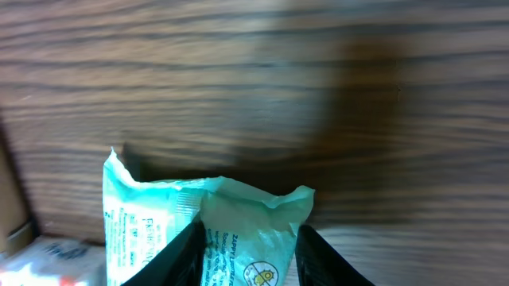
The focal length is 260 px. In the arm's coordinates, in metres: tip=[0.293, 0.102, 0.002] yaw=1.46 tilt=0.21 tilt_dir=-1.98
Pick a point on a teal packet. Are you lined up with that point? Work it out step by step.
Teal packet: at (253, 218)
Going straight down, the gripper lands at: (251, 236)
Offset right in the image ≈ 0.001 m
Offset up in the image ≈ 0.011 m
Image right, in the arm's axes = (cos(yaw), sin(yaw)) = (cos(1.46), sin(1.46)) = (0.111, 0.994)
Image up, in the arm's axes = (-sin(yaw), cos(yaw)) = (-0.994, 0.111)
Move = offset right × image right + offset up × image up = 0.001 × (0.111, 0.994) + 0.011 × (-0.994, 0.111) = (-0.011, 0.002) m
Goal = tip + move = (0.293, 0.102) + (-0.011, 0.002) = (0.282, 0.104) m
Length of the move = √((-0.011)² + 0.002²) = 0.011 m
Lined up (within 0.02 m)? 0.011 < 0.02, so yes
